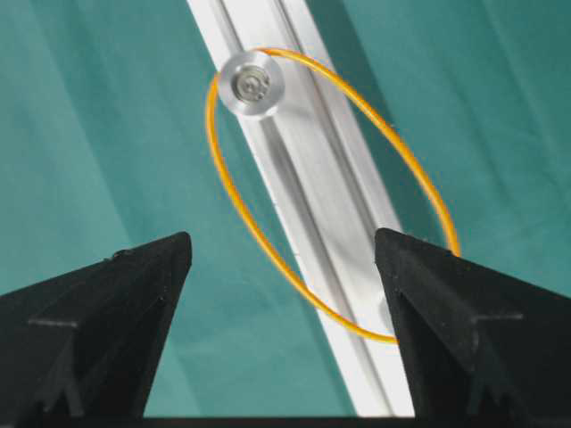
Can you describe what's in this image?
Two black gripper fingers reach in over a silver metal rail on a teal surface, with a thin loop passing around a round metal post on the rail.
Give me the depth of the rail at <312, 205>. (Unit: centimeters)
31.4
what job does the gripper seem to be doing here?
Fitting or removing a looped band
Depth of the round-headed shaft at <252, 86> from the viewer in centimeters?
27.9
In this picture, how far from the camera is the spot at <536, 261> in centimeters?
33.4
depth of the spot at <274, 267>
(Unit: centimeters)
34.2
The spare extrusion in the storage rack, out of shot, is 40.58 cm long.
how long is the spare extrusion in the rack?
40.58 cm
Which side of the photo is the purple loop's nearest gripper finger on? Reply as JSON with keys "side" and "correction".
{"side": "right", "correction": "the loop is orange, not purple"}
